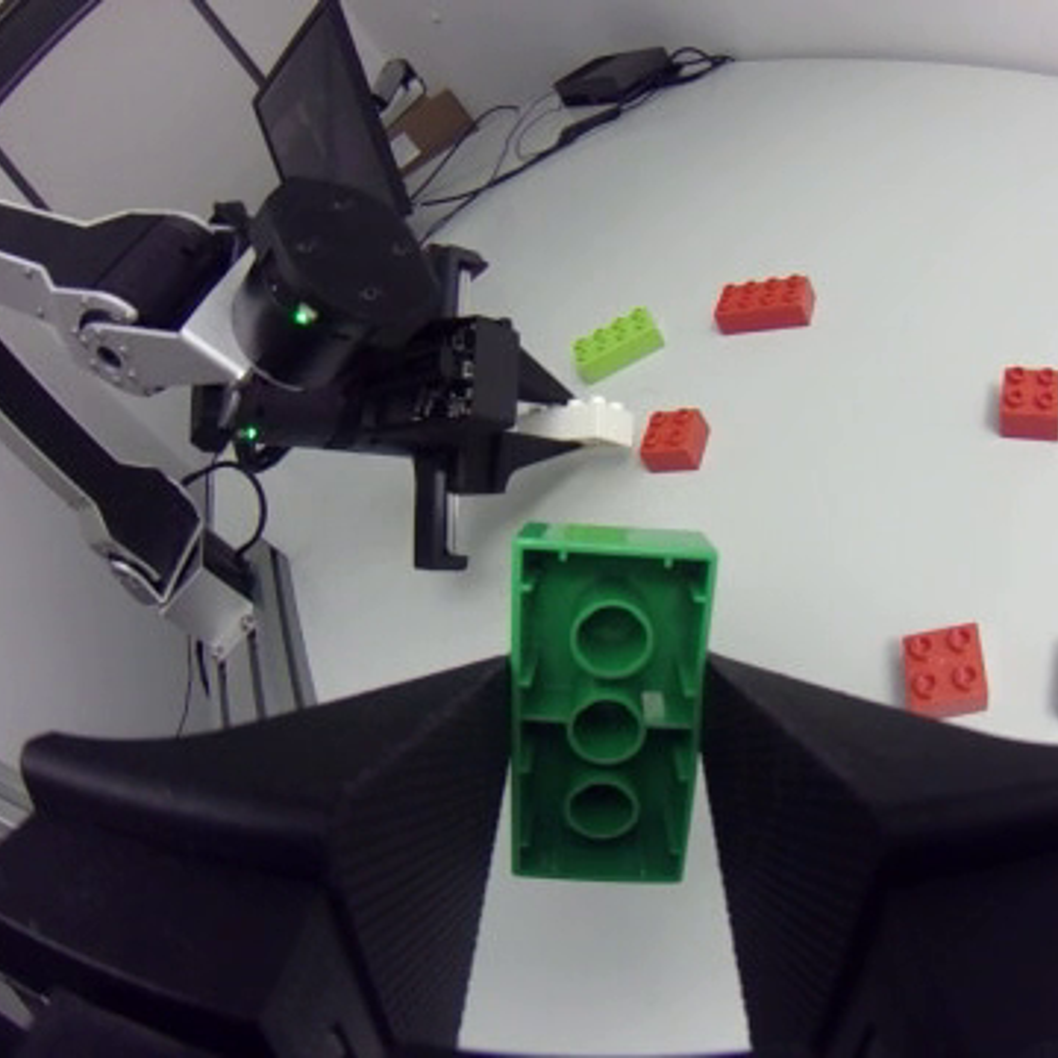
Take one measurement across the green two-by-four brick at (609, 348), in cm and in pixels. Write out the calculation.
True size ≈ 6.3 cm
Edge pixels: (576, 367), (653, 325)
Size in pixels = sqrt((653 - 576)^2 + (367 - 325)^2) = 88 px
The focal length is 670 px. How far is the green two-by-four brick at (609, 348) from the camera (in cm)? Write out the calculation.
Depth = focal length * true size / size in pixels = 670 * 6.3 / 88 = 48.0 cm
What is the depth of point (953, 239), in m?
0.40
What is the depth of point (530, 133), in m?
1.12
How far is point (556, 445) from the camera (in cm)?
36.3
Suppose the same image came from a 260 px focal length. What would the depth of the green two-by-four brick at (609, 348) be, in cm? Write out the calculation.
Depth = focal length * true size / size in pixels = 260 * 6.3 / 88 = 18.6 cm
